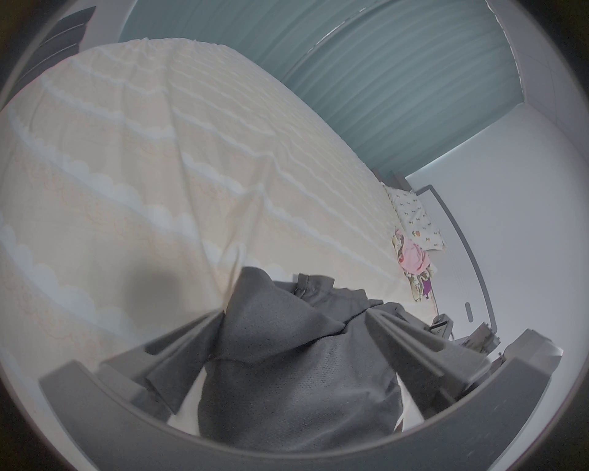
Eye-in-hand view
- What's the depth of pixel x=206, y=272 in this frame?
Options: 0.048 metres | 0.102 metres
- 0.102 metres
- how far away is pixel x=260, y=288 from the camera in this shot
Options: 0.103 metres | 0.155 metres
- 0.103 metres
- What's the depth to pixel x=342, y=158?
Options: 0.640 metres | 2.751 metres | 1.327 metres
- 0.640 metres
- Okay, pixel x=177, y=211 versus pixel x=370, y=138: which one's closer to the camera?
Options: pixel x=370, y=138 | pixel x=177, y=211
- pixel x=177, y=211
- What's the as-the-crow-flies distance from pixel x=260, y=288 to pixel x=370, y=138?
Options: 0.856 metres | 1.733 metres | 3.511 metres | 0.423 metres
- 1.733 metres
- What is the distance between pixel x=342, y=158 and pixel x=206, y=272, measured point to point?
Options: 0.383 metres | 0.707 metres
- 0.707 metres
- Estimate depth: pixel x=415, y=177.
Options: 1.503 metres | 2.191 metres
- 1.503 metres
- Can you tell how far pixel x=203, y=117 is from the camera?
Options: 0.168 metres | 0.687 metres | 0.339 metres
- 0.168 metres
